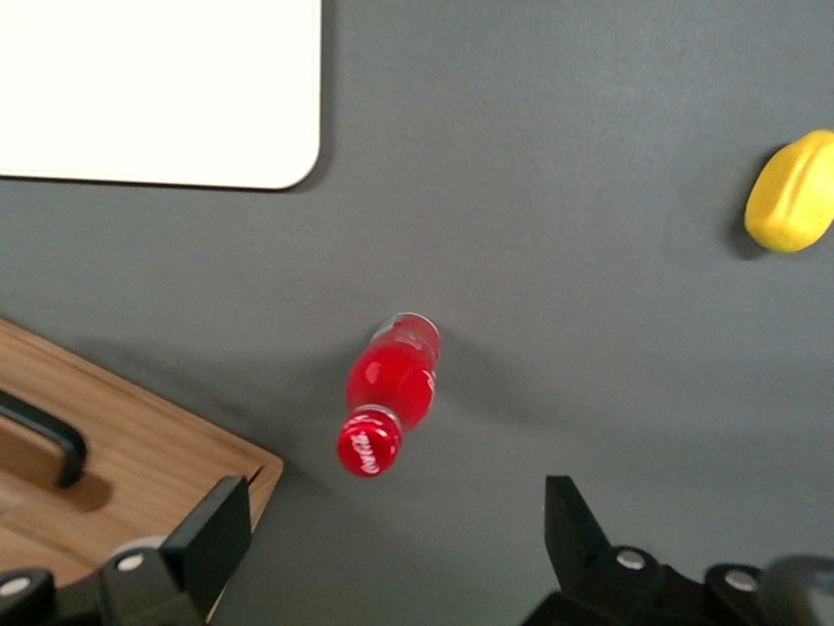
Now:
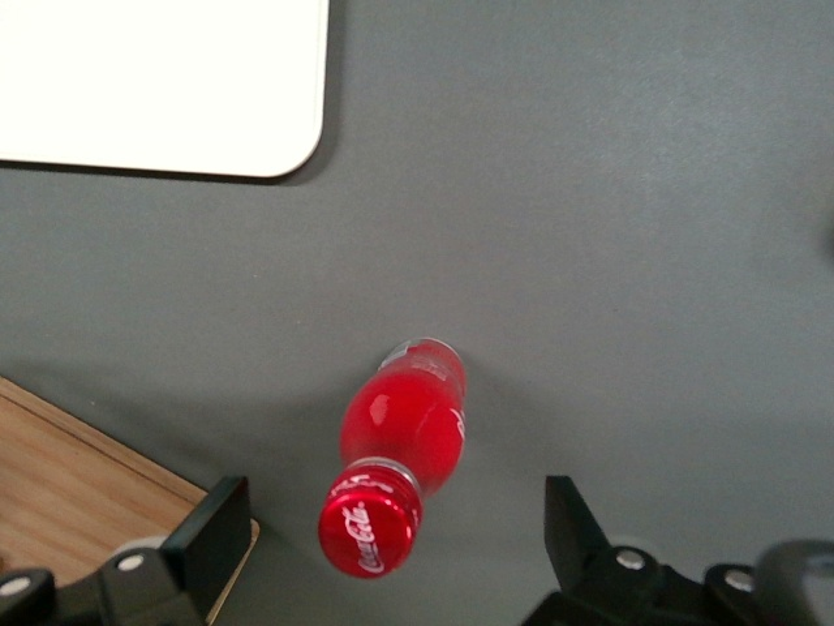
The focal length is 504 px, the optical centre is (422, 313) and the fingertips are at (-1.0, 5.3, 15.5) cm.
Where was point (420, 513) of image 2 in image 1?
[400, 439]
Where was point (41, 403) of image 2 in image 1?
[103, 372]
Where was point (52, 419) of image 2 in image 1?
[116, 384]
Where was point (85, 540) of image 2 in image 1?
[160, 472]
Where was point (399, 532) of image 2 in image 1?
[387, 449]
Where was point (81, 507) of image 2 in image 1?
[153, 449]
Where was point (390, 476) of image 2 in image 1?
[381, 416]
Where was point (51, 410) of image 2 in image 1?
[112, 377]
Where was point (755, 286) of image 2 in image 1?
[666, 267]
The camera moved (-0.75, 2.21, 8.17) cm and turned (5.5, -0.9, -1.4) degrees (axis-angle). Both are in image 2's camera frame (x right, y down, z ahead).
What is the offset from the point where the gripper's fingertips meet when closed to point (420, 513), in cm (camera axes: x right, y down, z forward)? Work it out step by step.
Same point in image 1: (400, 439)
Lens distortion: small
With the camera's turn undone = (400, 439) rotated by (-5.5, 0.9, 1.4) degrees = (404, 491)
Disparity in y = 491 - 513 = -22 px
Pixels from centre = 491 - 313 = 178 px
Depth = (focal length * move down - pixels from centre * move ahead) / disparity = (504 * 2.21 - 178 * 8.17) / (-22) = (1113.84 - 1454.26) / (-22) = -340.42 / (-22) = 15.5 cm
Right of the camera = (x - centre x) * depth / focal length = (420 - 422) * 15.5 / 504 = -0.1 cm
Down from the camera = (y - centre y) * depth / focal length = (513 - 313) * 15.5 / 504 = 6.2 cm
From the fingertips = (right, down, depth) - fingertips = (-0.1, 6.2, 15.5) - (-1.0, 5.3, 15.5) = (0.9, 0.9, 0.0) cm
Would closing now pinch that exact spot? yes
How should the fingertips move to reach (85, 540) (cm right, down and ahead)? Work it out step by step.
Same point in image 1: (160, 472)
Lens distortion: small
With the camera's turn undone = (160, 472) rotated by (-5.5, 0.9, 1.4) degrees = (156, 519)
Disparity in x = 156 - 85 = 71 px
Pixels from centre = 156 - 422 = -266 px
Depth = (focal length * move right - pixels from centre * move ahead) / disparity = (504 * (-0.75) - (-266) * 8.17) / 71 = (-378 - (-2173.22)) / 71 = 1795.22 / 71 = 25.3 cm
Right of the camera ≈ -17.2 cm
Down from the camera ≈ 11.5 cm
From the fingertips = (right, down, depth) - fingertips = (-17.2, 11.5, 25.3) - (-1.0, 5.3, 15.5) = (-16.2, 6.2, 9.8) cm
Would closing now pinch that exact spot? no
